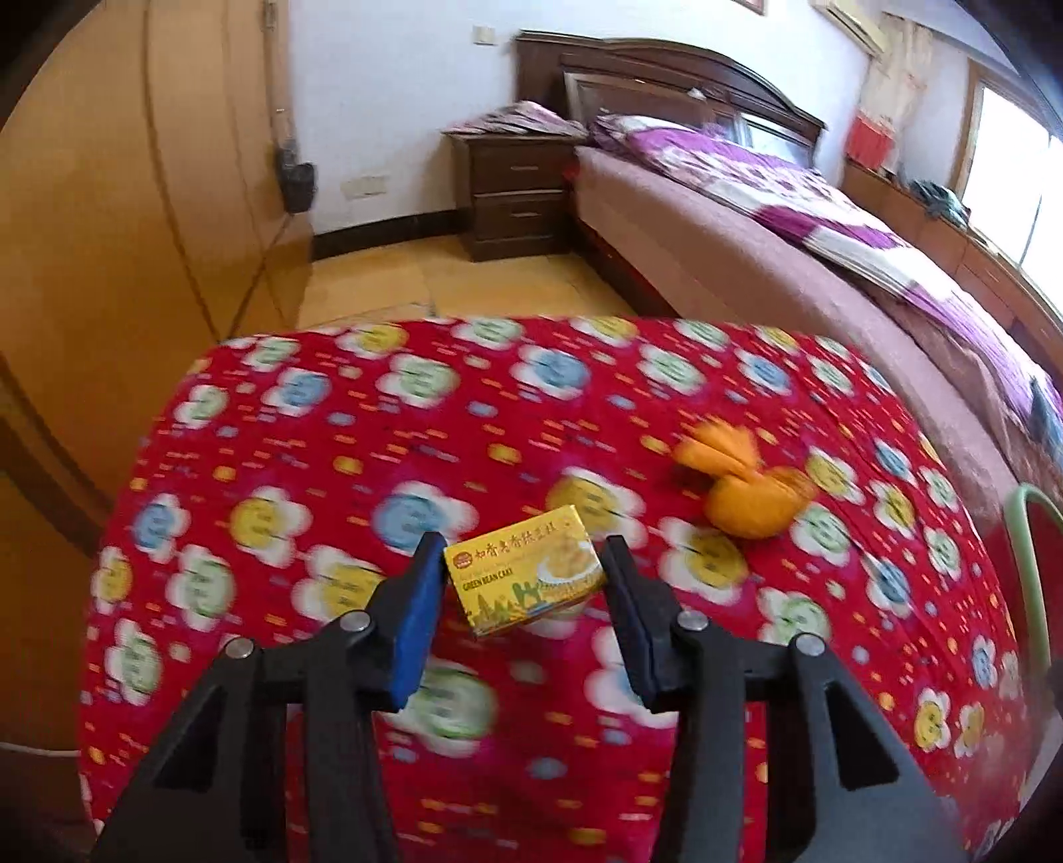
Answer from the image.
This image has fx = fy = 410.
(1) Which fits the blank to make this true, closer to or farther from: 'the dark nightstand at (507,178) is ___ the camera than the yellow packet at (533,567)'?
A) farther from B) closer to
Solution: A
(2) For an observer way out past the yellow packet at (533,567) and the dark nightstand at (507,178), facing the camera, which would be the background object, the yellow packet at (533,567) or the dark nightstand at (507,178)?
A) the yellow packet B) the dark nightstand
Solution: A
